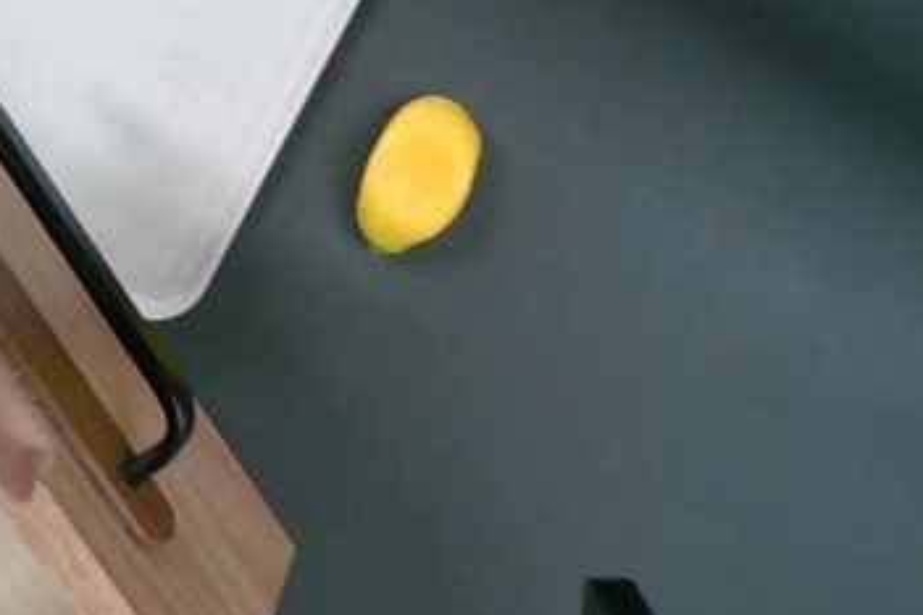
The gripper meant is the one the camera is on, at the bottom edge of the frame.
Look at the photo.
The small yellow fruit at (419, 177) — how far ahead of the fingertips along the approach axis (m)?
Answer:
0.367 m
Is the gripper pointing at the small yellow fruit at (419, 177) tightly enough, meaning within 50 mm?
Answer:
no
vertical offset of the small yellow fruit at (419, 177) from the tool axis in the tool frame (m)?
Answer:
up 0.044 m
